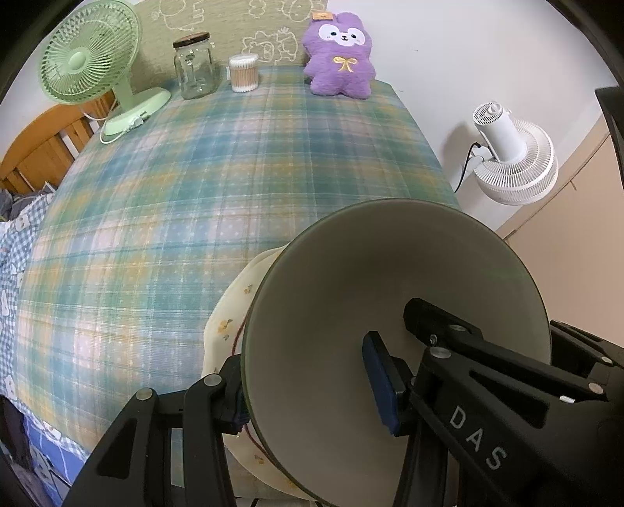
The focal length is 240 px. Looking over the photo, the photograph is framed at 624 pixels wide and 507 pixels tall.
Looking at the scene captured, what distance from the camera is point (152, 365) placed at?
6.61 inches

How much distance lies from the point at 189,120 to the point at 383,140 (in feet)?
1.05

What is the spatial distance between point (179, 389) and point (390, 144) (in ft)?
1.31

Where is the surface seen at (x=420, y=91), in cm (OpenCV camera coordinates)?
(27.9, -47.6, 45.4)

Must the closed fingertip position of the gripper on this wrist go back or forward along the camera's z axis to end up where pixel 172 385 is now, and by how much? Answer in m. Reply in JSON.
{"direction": "forward", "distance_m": 0.034}

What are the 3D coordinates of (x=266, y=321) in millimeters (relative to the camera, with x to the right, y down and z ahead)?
(-17, 18, 82)

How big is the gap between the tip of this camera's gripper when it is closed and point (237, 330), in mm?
55

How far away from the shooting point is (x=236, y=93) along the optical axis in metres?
0.35

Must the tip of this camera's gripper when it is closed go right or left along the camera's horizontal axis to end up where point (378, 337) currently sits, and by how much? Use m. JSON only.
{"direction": "right", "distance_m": 0.031}

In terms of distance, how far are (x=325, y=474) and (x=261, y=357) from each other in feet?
0.17

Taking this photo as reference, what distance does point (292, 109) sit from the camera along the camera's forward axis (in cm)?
32.8

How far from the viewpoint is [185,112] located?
316 mm

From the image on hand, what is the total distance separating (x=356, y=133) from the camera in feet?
1.02

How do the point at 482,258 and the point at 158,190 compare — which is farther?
the point at 158,190

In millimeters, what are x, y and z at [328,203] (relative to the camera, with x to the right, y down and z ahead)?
(16, -73, 251)

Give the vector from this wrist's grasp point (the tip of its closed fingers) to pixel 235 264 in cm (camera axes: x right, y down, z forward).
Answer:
(-7.2, -4.1, 8.3)

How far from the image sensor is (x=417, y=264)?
4.48 inches

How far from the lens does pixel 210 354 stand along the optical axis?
0.14 m

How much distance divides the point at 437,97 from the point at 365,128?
38.8 centimetres

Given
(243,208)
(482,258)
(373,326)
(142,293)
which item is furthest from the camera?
(243,208)

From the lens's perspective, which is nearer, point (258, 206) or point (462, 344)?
point (462, 344)

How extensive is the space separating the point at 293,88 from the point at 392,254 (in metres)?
0.44

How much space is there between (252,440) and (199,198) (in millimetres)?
242

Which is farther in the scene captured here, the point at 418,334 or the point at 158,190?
the point at 158,190

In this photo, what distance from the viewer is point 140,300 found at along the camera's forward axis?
18.9 cm

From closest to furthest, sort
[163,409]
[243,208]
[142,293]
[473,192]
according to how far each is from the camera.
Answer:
[163,409] → [142,293] → [243,208] → [473,192]

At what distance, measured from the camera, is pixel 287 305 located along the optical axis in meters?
0.09
